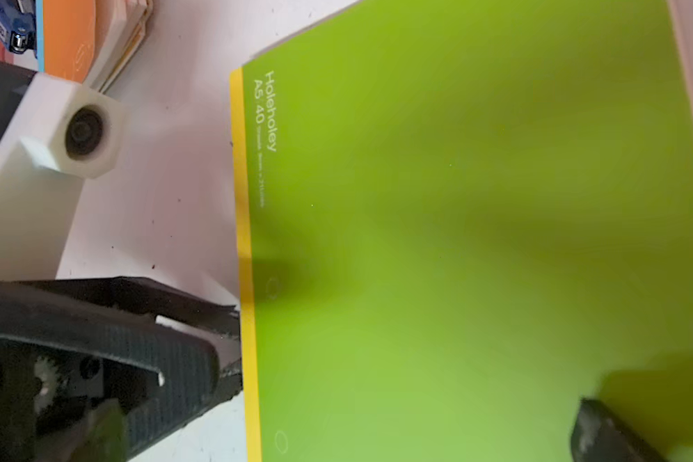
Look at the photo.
The lateral move that lines the hand up with the cover near x=468, y=252 is 2.8 centimetres to the right.
The gripper's remaining advance to be level with the cover near x=468, y=252 is 3.7 centimetres.
